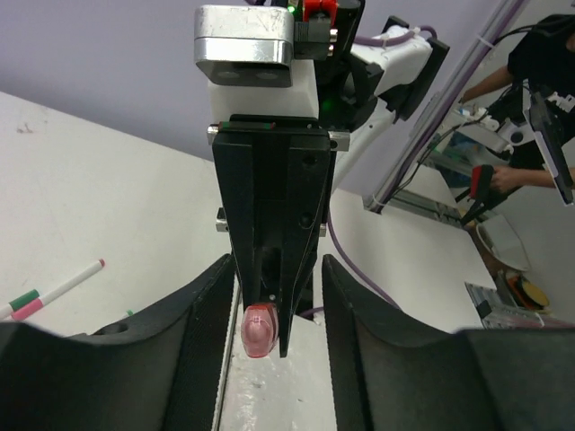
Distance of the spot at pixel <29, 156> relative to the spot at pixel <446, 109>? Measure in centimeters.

~76.9 cm

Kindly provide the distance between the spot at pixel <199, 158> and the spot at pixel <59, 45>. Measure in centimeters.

~33.5 cm

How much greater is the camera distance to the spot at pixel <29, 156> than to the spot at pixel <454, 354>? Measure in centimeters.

~55.5 cm

